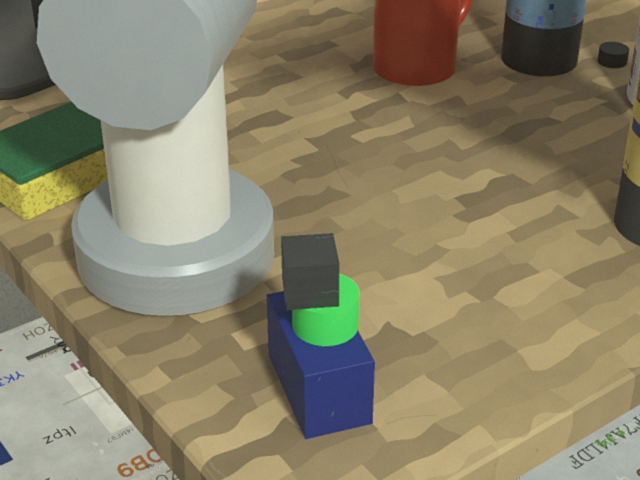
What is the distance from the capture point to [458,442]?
22.91 inches

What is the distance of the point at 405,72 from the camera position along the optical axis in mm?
882

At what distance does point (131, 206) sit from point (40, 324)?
1.105 meters

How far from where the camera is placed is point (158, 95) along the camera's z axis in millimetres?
585

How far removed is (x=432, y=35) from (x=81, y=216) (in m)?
0.318

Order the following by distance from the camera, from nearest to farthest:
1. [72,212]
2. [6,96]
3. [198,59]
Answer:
[198,59] → [72,212] → [6,96]

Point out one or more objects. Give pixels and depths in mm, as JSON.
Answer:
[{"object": "cap", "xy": [613, 55], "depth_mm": 903}]

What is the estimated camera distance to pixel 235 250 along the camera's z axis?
2.150ft

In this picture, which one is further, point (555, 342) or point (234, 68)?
point (234, 68)

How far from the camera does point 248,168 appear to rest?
0.791 metres

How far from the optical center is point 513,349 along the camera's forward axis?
2.097 ft

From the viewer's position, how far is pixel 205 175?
64.4 centimetres

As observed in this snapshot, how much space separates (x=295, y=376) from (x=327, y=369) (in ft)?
0.075

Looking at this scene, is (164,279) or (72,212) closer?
(164,279)

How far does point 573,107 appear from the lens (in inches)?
33.84

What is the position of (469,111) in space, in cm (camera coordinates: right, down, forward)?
(10.9, -9.4, 85.5)

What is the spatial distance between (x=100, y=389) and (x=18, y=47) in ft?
2.504

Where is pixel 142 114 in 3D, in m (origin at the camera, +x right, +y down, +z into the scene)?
(-0.090, -0.064, 0.593)
